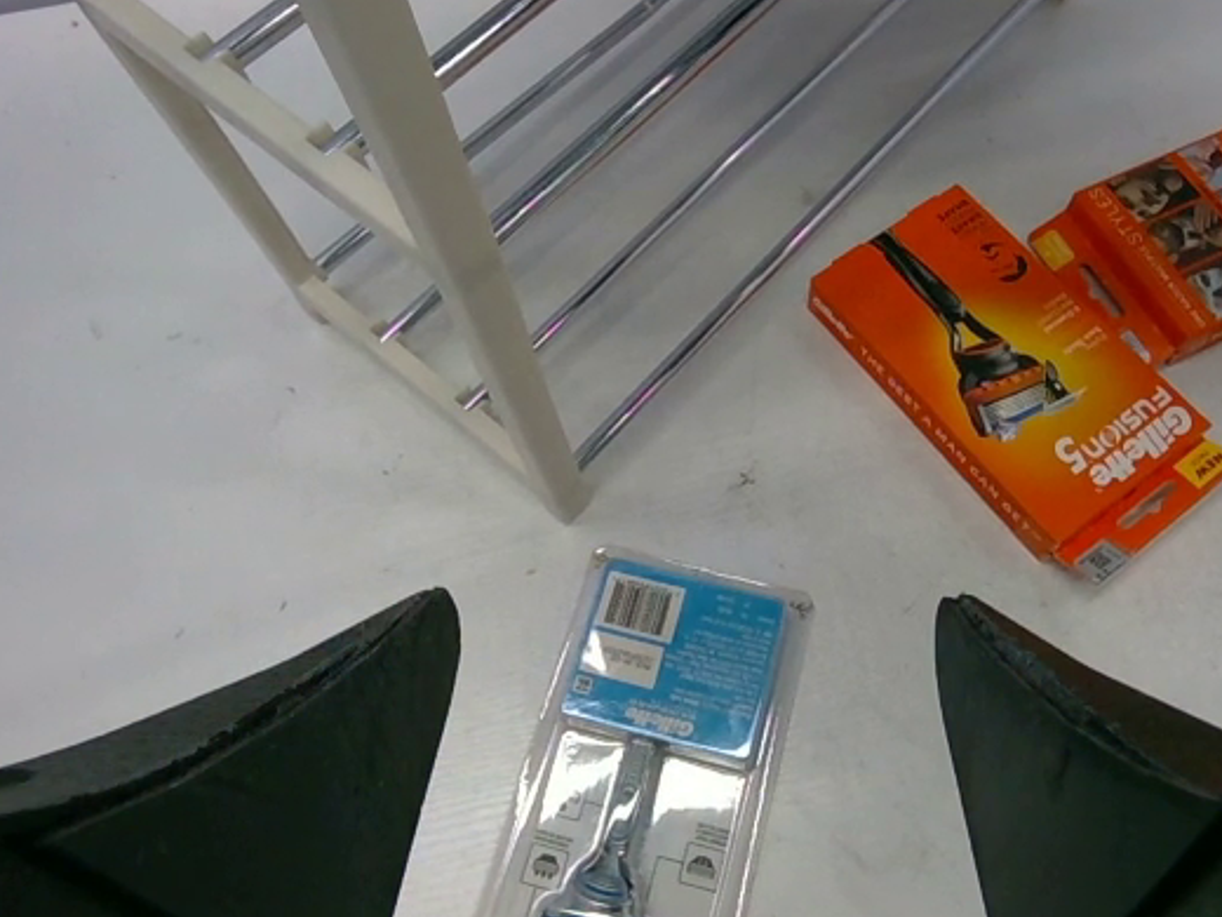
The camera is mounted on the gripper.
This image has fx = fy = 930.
Which way must the camera pan, left or right, for the orange pack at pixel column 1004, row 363 to arrive at the middle of the frame?
Right
Turning the photo upside down by spinning it 180 degrees, on which side would the orange pack appear, right or left?
Left
